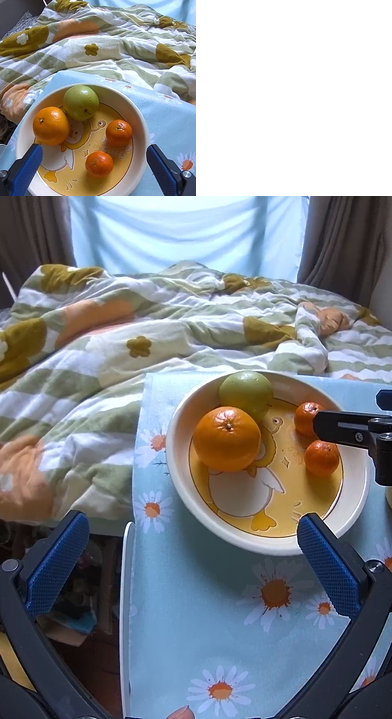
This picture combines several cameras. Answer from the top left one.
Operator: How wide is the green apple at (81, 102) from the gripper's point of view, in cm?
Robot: Around 5.3 cm, I'd say.
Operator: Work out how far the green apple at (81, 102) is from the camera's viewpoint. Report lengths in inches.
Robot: I'd say 7.4 in.
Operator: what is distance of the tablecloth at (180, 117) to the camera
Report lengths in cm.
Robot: I'd say 20.1 cm.
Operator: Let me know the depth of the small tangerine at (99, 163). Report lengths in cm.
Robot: Close to 15.3 cm.
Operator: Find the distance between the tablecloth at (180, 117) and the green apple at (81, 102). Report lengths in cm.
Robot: Just about 17.4 cm.
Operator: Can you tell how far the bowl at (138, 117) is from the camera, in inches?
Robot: About 7.0 in.
